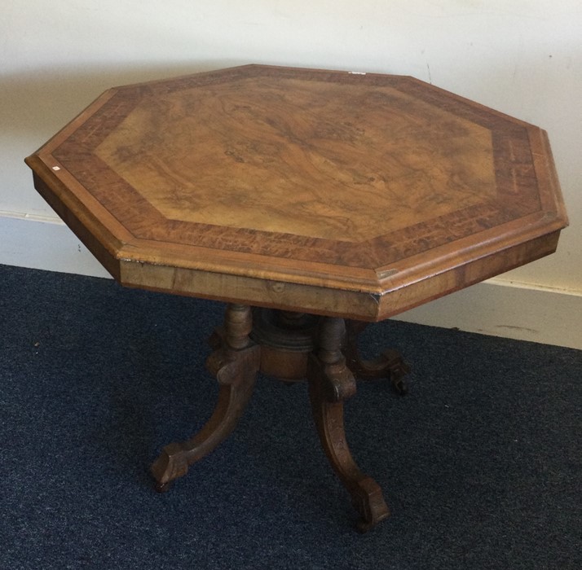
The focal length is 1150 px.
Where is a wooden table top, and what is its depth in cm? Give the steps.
Location: (303, 187)
Edges: (34, 175), (560, 199)
Size in the image = √((560 − 34)² + (199 − 175)²) = 527 px
Actual size ≈ 101.6 cm
Depth = focal length × actual size / size in the image = 1150 × 101.6 / 527 = 221.7 cm
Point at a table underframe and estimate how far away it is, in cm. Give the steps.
Location: (288, 362)
Edges: (210, 372), (403, 392)
Size in the image = √((403 − 210)² + (392 − 372)²) = 194 px
Actual size ≈ 43.3 cm
Depth = focal length × actual size / size in the image = 1150 × 43.3 / 194 = 256.7 cm
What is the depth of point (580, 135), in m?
2.86
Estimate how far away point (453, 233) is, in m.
2.10
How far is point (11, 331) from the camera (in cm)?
310.0
